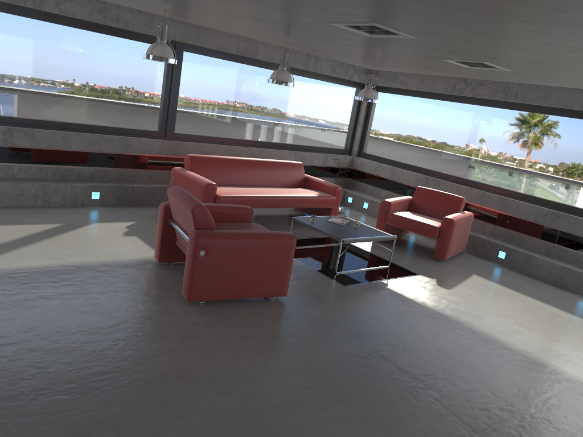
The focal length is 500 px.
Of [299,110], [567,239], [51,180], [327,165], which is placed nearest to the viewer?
[51,180]

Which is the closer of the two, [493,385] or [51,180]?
[493,385]

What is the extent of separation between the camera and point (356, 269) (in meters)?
6.28

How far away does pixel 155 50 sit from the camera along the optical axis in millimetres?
5690

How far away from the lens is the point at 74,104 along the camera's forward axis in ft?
23.0

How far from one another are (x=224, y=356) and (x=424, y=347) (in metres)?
1.83

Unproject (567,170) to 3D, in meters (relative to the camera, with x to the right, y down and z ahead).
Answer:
(4.14, -0.72, 7.58)

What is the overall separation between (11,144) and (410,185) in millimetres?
6614

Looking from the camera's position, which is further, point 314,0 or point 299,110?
point 299,110

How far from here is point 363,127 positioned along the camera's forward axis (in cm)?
1054

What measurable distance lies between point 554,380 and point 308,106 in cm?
671

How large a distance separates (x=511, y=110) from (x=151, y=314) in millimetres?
6719

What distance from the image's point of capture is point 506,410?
145 inches

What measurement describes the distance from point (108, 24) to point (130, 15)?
35cm

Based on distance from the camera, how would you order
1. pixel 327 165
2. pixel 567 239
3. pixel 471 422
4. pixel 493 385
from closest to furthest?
pixel 471 422 → pixel 493 385 → pixel 567 239 → pixel 327 165

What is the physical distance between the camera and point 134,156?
25.0ft

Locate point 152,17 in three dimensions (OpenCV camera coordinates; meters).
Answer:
(-1.99, -2.86, 7.20)

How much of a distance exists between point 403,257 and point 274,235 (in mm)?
3098

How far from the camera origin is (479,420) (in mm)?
3506

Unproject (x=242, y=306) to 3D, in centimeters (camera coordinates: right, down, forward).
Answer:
(-46, 82, 467)

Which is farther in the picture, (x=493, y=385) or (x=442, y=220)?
(x=442, y=220)

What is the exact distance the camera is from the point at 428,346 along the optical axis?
178 inches

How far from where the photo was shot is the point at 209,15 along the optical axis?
5512 mm
